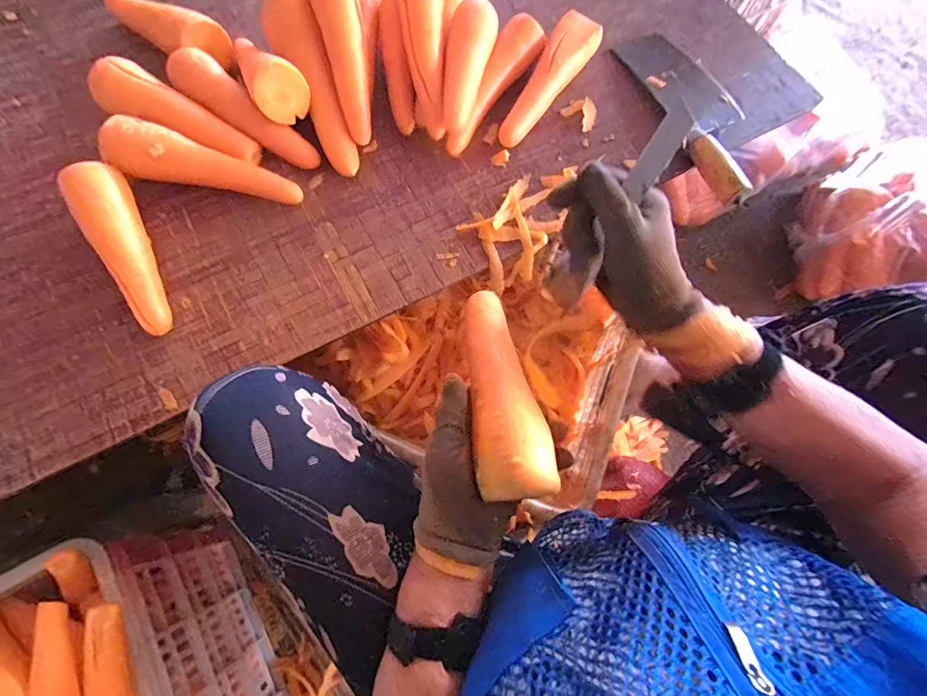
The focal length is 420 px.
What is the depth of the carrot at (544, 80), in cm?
50.1
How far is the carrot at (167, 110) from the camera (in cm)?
47.0
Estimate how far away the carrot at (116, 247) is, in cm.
42.3
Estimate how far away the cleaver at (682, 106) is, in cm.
50.4
